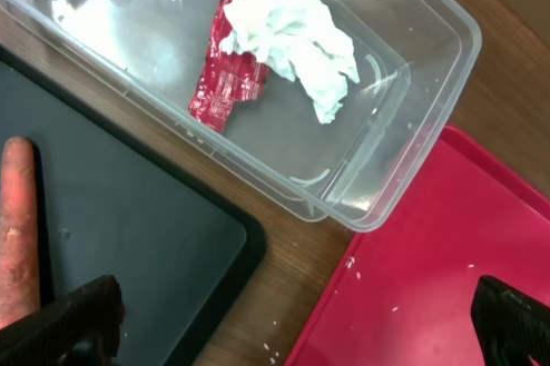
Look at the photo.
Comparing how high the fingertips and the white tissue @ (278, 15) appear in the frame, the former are lower.
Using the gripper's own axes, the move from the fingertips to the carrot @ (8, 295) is 195 mm to the left, 111 mm down and 106 mm forward.
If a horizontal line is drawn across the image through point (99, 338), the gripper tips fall above it.
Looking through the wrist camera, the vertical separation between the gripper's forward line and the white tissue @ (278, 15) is 54 mm up.
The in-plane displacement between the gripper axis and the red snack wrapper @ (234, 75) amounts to 55 mm to the left and 9 mm up.
